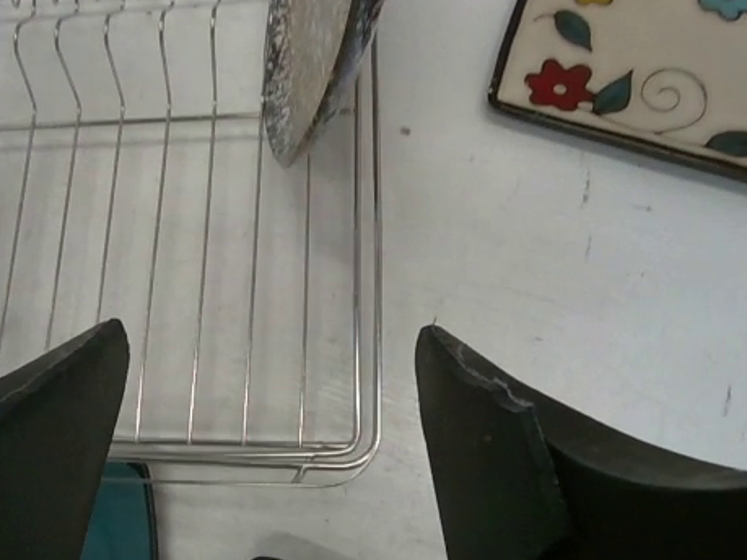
Q1. If you ran np.fliplr on the photo, which side would the rack at column 65, row 152 appear on, right or left?
A1. Right.

Q2. If this photo were printed as a transparency, would the rack at column 65, row 152 appear on the right or left when viewed face-down?
A2. Right.

